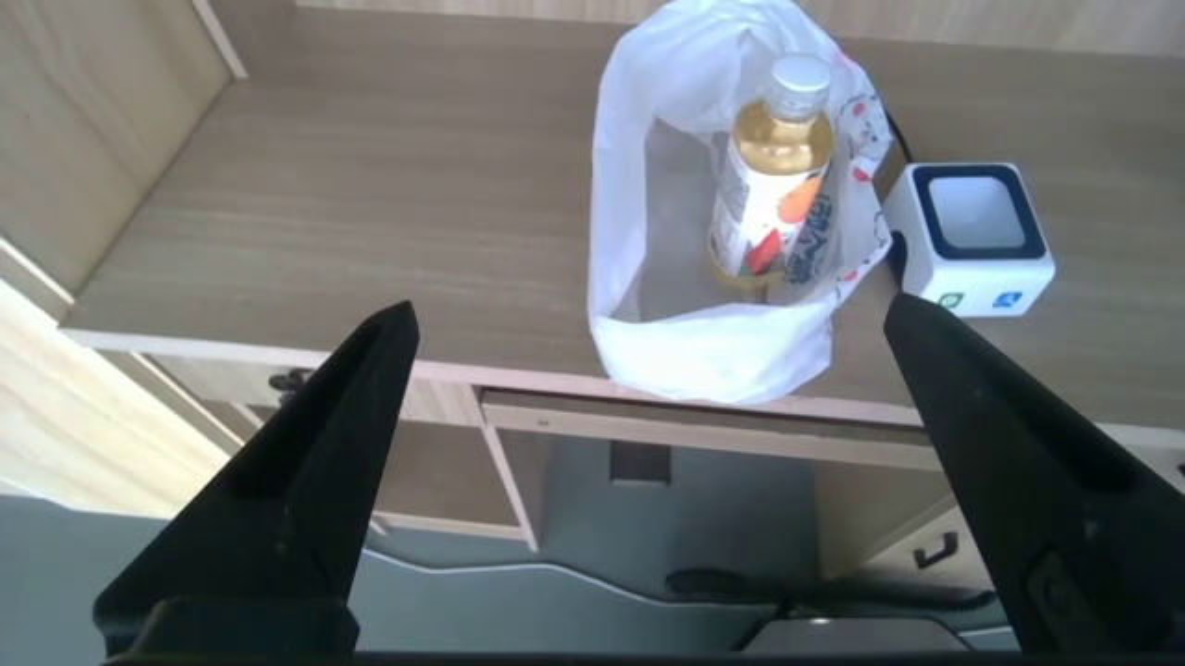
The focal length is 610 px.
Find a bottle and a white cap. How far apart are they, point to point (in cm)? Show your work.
Bottle: at (784, 139), depth ≈ 37.6 cm
White cap: at (797, 86), depth ≈ 35.2 cm
Offset in the image plane ≈ 2.3 cm
Depth offset = 37.6 − 35.2 = 2.4 cm
Straight-line distance = √(offset in the image plane² + depth offset²) = √(2.3² + 2.4²) = 3.3 cm
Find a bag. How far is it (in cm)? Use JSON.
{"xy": [693, 345], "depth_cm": 36.2}
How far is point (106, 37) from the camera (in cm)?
48.7
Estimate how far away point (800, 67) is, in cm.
35.8
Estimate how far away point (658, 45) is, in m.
0.458
